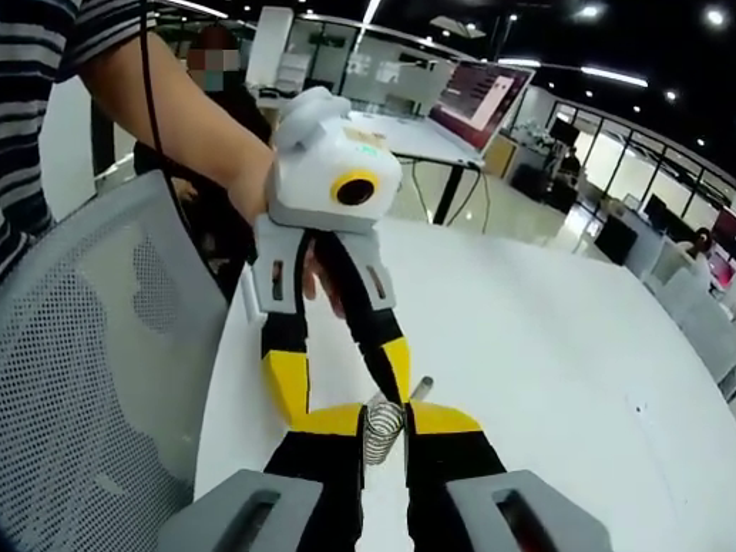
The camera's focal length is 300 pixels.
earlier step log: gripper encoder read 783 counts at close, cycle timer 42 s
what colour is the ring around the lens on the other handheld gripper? The ring around the lens is yellow.
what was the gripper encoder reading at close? The gripper encoder read 783 counts at close.
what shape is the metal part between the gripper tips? It's a coiled helix of thin wire.
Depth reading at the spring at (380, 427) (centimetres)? 11
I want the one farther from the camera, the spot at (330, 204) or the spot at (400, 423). spot at (330, 204)
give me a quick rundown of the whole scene Two grippers with yellow-tipped fingers are working on a small metal coil over a white table, one of them held by a person in a striped top. There's a grey mesh chair back on the left. Behind is an open office with desks, screens, a few people and bright ceiling lights.
